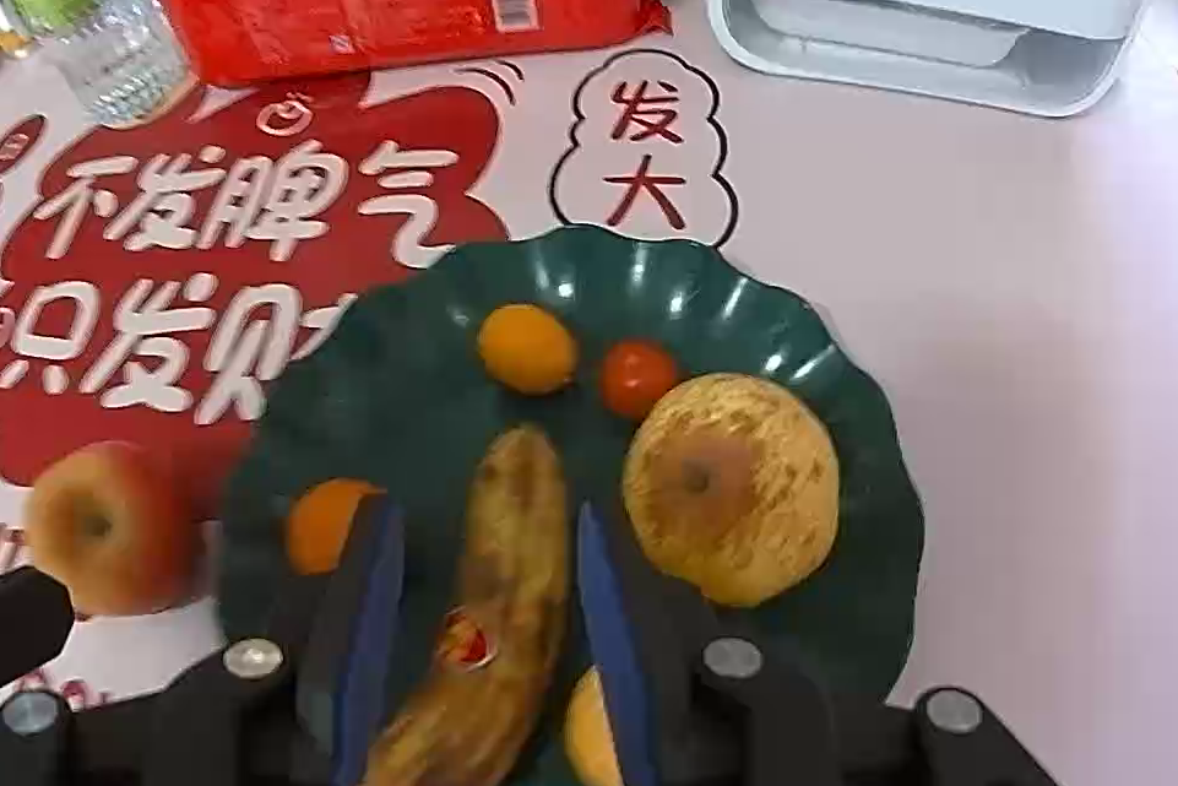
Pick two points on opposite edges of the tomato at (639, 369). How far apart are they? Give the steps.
True size ≈ 2.8 cm
Edges: (606, 404), (660, 348)
Size in pixels = sqrt((660 - 606)^2 + (404 - 348)^2) = 78 px
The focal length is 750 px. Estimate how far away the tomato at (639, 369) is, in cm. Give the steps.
Distance = focal length * true size / size in pixels = 750 * 2.8 / 78 = 26.9 cm
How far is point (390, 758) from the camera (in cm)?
18.1
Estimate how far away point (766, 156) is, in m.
0.34
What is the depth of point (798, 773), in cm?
5.6
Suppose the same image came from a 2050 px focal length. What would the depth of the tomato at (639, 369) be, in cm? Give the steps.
Distance = focal length * true size / size in pixels = 2050 * 2.8 / 78 = 73.6 cm
